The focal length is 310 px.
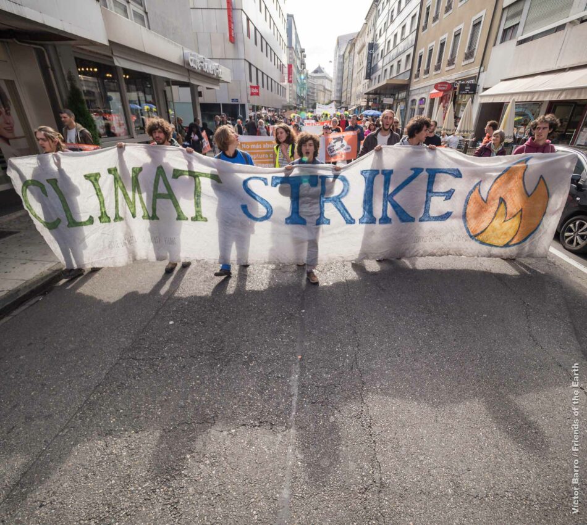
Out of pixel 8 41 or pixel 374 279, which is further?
pixel 8 41

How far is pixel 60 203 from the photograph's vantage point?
3916 millimetres

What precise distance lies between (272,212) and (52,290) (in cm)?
301

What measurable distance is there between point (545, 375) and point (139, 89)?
53.7 feet

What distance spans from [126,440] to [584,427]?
3.18 meters

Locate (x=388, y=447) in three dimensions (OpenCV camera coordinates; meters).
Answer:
(0.63, 1.23, 2.05)

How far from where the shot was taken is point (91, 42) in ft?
23.1

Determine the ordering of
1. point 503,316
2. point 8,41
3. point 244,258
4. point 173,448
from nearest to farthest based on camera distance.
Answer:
1. point 173,448
2. point 503,316
3. point 244,258
4. point 8,41

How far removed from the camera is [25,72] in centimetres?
738

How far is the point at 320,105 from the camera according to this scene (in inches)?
792

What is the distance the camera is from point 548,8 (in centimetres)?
1244

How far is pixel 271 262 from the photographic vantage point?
4.20 metres

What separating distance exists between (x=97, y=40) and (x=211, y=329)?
736 centimetres

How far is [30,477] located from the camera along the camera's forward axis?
74.0 inches

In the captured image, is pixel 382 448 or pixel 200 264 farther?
pixel 200 264

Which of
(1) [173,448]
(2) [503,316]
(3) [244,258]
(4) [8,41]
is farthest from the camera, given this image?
(4) [8,41]

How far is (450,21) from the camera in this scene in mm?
21047

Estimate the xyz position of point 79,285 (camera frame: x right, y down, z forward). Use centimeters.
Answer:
(-281, 31, 407)

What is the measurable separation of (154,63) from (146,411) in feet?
39.9

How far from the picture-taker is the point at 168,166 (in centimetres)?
385

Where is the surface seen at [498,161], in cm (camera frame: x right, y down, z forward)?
(263, -129, 399)

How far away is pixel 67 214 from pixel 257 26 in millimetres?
41305

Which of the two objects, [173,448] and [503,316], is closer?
[173,448]
